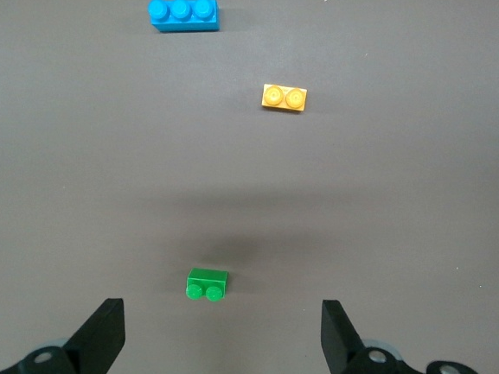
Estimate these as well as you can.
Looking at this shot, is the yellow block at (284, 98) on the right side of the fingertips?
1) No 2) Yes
2) Yes
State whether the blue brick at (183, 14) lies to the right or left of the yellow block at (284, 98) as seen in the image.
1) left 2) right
1) left
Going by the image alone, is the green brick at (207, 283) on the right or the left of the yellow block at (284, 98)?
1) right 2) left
2) left
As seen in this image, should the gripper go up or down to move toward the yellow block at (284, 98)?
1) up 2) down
1) up
